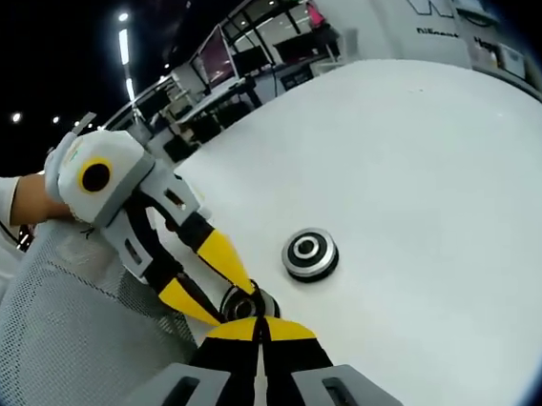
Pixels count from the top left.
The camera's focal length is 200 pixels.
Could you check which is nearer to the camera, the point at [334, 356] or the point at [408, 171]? the point at [334, 356]
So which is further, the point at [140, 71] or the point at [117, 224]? the point at [140, 71]
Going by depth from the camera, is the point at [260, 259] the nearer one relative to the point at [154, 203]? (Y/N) N
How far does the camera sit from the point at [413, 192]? 0.160 m
